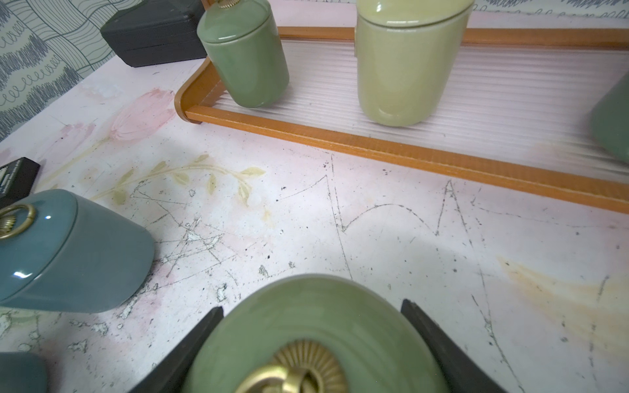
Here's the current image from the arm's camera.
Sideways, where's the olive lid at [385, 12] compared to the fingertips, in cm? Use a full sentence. The arm's lateral step to align the jaws with the olive lid at [385, 12] is 4.7 centimetres right.
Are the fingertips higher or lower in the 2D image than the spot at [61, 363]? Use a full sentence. In the 2D image, the fingertips appear higher than the spot at [61, 363].
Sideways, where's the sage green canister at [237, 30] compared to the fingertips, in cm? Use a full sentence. The arm's lateral step to align the jaws with the sage green canister at [237, 30] is 6.7 centimetres left.
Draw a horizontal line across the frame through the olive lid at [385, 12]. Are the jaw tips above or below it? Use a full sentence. In the frame, the jaw tips are below the olive lid at [385, 12].
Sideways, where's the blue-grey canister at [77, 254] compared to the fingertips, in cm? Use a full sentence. The arm's lateral step to align the jaws with the blue-grey canister at [77, 254] is 15.8 centimetres left.
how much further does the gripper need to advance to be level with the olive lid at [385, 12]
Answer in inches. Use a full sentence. Along where the gripper points, the separation between its tips and the olive lid at [385, 12] is 4.5 inches.
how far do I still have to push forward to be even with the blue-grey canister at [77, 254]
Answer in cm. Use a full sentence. Measured along the approach axis, the fingertips are short of the blue-grey canister at [77, 254] by 5.1 centimetres.
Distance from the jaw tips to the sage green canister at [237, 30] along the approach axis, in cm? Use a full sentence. Only counting the approach direction, the sage green canister at [237, 30] is forward of the fingertip plane by 17.0 centimetres.
